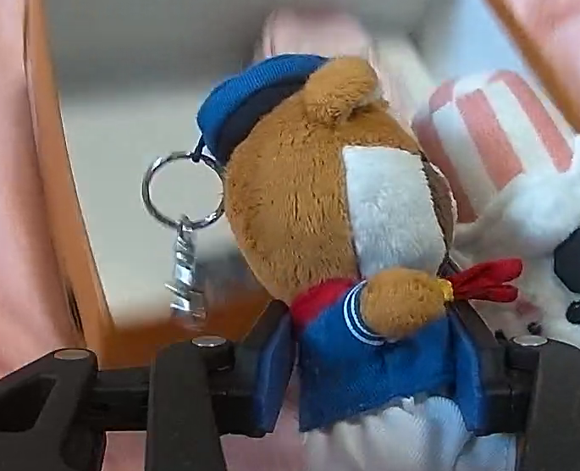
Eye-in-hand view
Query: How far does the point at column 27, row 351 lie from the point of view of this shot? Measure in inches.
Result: 10.3 in.
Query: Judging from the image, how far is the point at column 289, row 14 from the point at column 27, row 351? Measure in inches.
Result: 9.5 in.
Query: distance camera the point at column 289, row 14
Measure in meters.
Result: 0.366 m.
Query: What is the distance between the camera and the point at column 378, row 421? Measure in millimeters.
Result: 123 mm.
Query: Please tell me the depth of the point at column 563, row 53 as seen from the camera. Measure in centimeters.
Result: 42.0 cm.
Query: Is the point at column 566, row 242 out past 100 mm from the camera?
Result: Yes.
